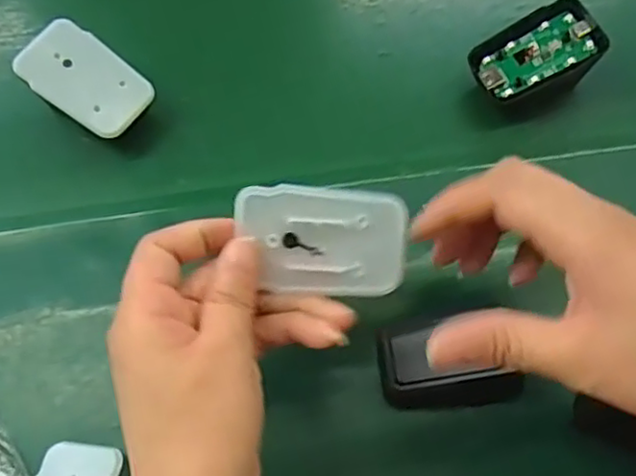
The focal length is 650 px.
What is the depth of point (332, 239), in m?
0.263
